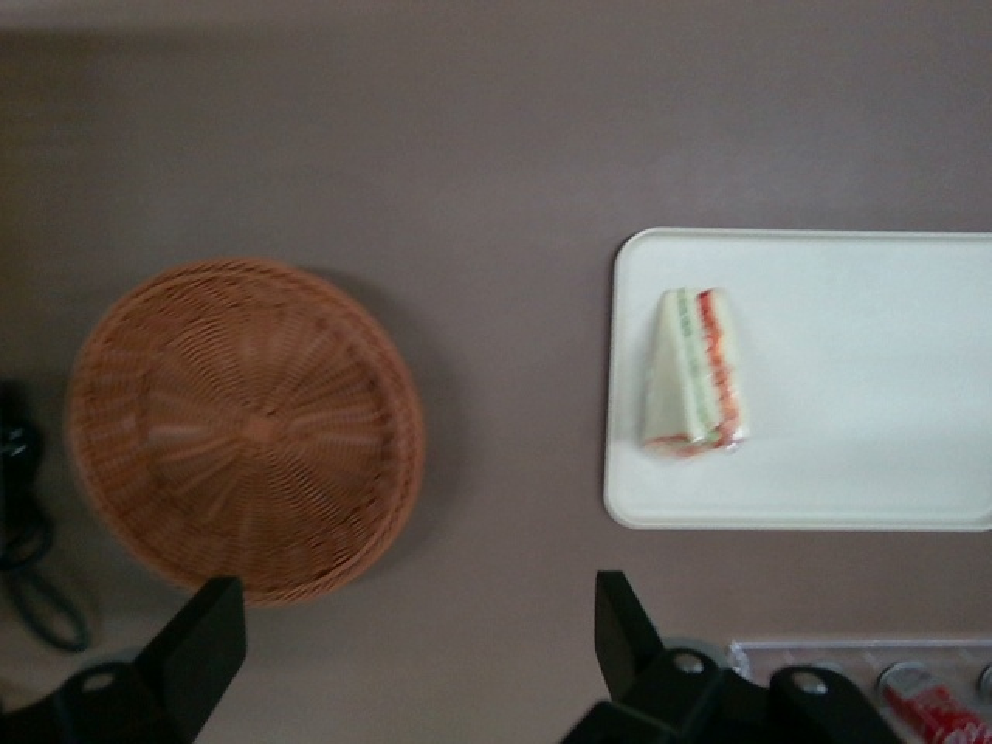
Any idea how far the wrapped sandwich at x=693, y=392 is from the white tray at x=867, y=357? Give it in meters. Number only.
0.191
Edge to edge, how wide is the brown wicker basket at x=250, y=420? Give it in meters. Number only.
0.291
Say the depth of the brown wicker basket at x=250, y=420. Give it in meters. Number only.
0.530
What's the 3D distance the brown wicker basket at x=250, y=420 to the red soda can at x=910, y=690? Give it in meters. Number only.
0.662
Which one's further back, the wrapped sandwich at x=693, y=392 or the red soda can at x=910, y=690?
red soda can
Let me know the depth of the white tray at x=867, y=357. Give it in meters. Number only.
0.528
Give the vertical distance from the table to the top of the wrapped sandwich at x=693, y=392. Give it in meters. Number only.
0.098
